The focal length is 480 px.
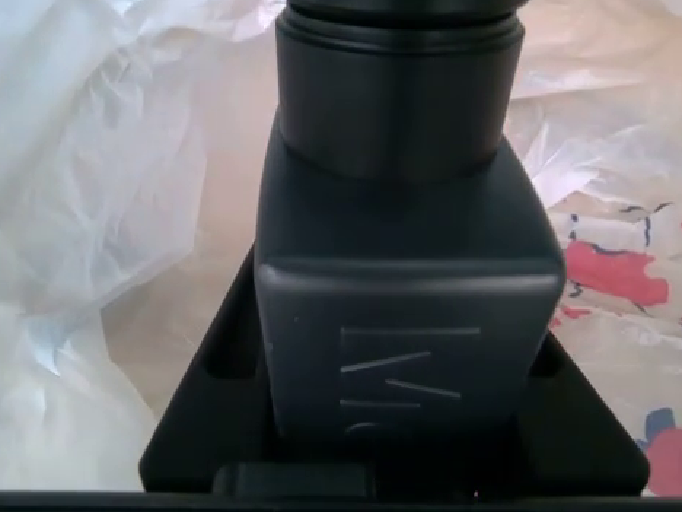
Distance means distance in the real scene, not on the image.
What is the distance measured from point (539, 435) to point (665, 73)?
178 millimetres

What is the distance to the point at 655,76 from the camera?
7.48 inches

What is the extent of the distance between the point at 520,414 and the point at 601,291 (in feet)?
0.459

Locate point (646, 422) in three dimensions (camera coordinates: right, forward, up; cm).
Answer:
(9.1, 14.4, -5.0)

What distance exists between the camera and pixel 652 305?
0.606ft

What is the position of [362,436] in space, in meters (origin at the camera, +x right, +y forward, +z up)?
(0.003, 0.073, -0.028)

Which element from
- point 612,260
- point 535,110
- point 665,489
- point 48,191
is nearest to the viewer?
point 48,191

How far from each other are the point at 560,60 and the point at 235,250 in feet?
0.521

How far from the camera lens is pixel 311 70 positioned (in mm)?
61

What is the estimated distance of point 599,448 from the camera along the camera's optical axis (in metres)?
0.070

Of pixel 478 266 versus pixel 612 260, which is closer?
pixel 478 266

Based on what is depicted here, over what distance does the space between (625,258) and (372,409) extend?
17.9cm

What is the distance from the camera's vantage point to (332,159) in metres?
0.065

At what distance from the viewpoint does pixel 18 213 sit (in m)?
0.089

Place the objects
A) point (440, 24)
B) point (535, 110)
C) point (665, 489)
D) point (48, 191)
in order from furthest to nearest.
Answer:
point (535, 110), point (665, 489), point (48, 191), point (440, 24)

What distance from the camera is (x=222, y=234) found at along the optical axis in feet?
0.645

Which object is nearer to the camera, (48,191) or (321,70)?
(321,70)

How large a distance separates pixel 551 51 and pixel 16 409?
21.3 cm

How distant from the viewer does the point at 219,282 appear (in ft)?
0.630

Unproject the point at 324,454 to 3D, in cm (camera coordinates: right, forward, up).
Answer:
(-0.3, 7.6, -3.2)

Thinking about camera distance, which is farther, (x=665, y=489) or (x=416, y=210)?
(x=665, y=489)

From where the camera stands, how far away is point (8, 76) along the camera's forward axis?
0.288 feet

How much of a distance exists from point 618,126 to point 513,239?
0.202 meters
